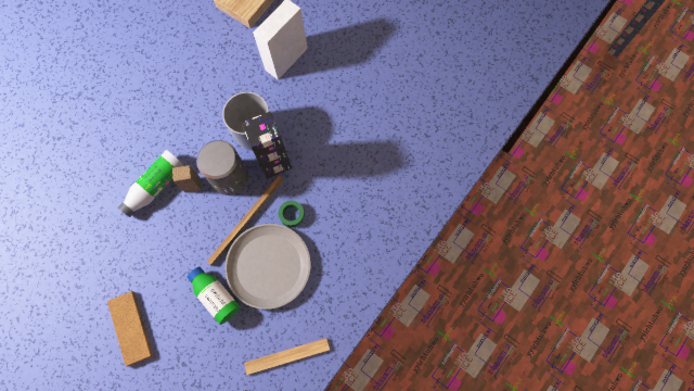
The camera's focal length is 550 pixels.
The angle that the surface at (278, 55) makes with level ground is 90 degrees.
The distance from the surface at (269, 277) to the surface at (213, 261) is 11 centimeters.
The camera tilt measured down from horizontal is 73 degrees.
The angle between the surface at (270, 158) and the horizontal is 90 degrees.
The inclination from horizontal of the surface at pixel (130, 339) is 0 degrees.
